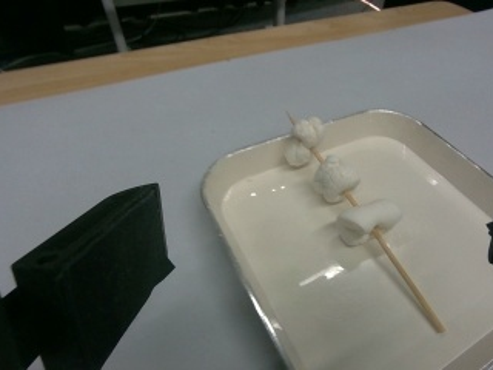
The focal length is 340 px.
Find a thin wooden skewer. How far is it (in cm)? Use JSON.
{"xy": [376, 233], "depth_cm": 17.5}
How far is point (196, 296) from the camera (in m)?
0.15
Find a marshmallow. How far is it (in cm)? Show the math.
Pixel: (335, 176)
Edge pixels: (322, 194), (346, 166)
Size in the image = sqrt((346 - 322)^2 + (194 - 166)^2) = 37 px
True size: about 2.1 cm
Distance from the camera = focal length * true size / size in the image = 340 * 2.1 / 37 = 19.3 cm
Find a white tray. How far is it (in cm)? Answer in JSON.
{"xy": [347, 322], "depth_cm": 14.7}
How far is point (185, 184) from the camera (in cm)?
20.0
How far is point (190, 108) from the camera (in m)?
0.25
